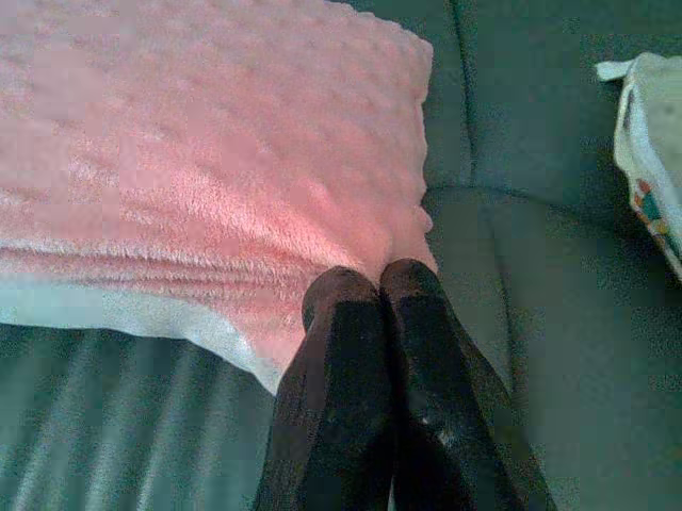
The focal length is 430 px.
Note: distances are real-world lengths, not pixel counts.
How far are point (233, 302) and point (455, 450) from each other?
0.251 feet

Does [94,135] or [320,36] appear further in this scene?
[320,36]

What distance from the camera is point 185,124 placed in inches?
5.39

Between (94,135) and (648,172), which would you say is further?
(648,172)

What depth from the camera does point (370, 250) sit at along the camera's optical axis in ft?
0.357

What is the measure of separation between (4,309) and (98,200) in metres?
0.065

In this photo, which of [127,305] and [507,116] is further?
[507,116]

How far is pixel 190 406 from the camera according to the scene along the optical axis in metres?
0.162

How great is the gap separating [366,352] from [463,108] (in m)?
0.256

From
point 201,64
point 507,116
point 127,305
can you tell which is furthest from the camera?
point 507,116

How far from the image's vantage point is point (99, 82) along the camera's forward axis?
152 mm

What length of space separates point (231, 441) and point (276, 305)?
0.245 feet

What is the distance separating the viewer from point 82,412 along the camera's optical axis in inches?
6.32

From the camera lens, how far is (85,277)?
12.2 cm

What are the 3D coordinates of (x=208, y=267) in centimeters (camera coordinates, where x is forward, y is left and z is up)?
(11.3, 3.5, -0.5)

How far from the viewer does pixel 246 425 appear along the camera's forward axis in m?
0.159

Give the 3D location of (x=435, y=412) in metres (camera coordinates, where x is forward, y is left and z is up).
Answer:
(0.056, -0.012, -0.021)

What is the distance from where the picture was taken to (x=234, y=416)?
16.0cm

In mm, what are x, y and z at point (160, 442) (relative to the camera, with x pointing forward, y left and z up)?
(157, 66, -71)

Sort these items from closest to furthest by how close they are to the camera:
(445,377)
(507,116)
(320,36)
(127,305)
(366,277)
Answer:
(445,377), (366,277), (127,305), (320,36), (507,116)

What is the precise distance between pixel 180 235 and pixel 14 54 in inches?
4.61

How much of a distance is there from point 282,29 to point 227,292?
147mm

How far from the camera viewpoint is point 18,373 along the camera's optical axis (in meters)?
0.166
